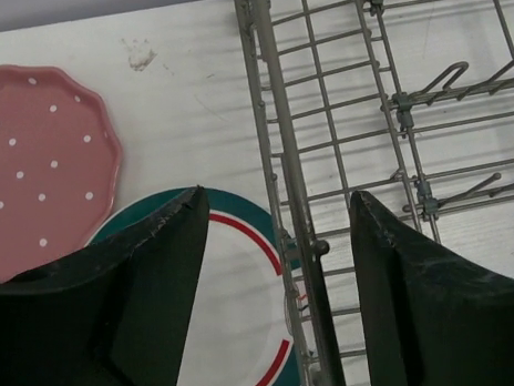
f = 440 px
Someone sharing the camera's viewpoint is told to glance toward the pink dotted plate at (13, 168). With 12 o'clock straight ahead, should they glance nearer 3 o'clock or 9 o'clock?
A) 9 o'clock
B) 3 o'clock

A)

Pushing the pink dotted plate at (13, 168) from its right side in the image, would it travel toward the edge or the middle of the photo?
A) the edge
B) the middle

A)

